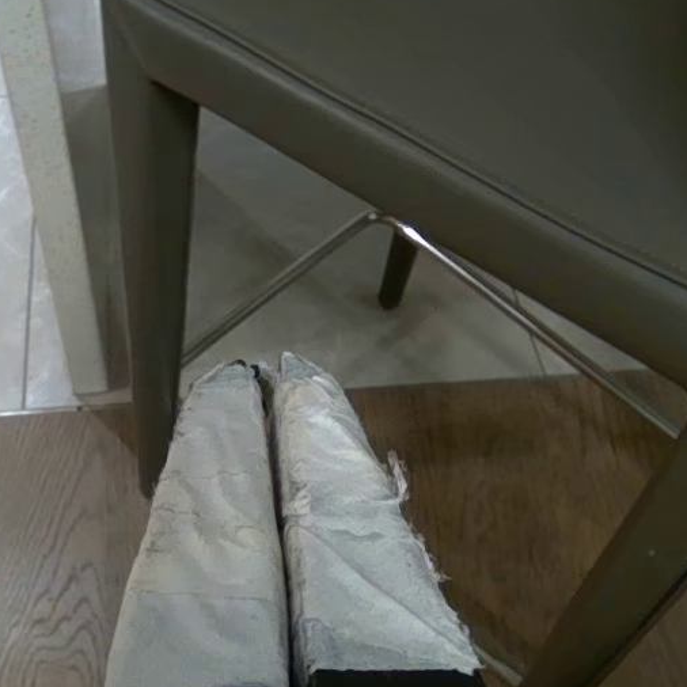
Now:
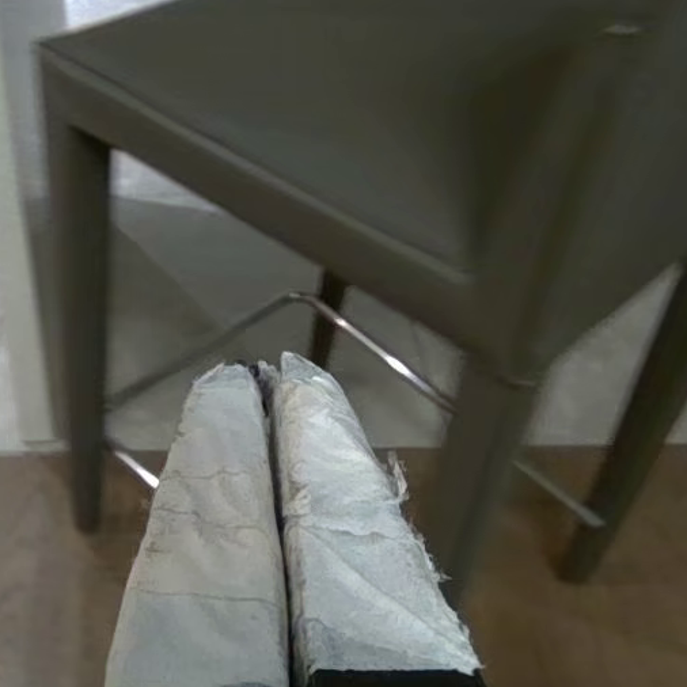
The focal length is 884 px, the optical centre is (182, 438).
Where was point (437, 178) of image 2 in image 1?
[672, 164]
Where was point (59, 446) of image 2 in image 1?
[114, 397]
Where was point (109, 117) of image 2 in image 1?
[206, 75]
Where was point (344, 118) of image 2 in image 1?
[529, 73]
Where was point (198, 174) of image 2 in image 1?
[337, 157]
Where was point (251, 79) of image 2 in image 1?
[396, 16]
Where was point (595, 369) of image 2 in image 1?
out of view
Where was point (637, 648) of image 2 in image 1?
out of view
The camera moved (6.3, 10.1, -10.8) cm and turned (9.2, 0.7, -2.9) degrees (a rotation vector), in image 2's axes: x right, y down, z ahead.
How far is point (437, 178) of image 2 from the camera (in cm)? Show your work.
In image 1: (672, 164)
Lens distortion: small
With the camera's turn undone = (672, 164) rotated by (-9.2, -0.7, 2.9) degrees = (651, 338)
Disparity in x = 651 - 437 = 214 px
Pixels from centre = 651 - 182 = 469 px
Depth = (focal length * move right - pixels from centre * move ahead) / disparity = (884 * 6.3 - 469 * (-10.8)) / 214 = (5569.2 - (-5065.2)) / 214 = 10634.4 / 214 = 49.7 cm
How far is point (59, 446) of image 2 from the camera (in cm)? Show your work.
In image 1: (114, 397)
Lens distortion: small
With the camera's turn undone = (114, 397) rotated by (-9.2, -0.7, 2.9) degrees = (101, 536)
Disparity in y = 536 - 446 = 90 px
Pixels from centre = 536 - 438 = 98 px
Depth = (focal length * move down - pixels from centre * move ahead) / disparity = (884 * 10.1 - 98 * (-10.8)) / 90 = (8928.4 - (-1058.4)) / 90 = 9986.8 / 90 = 111.0 cm
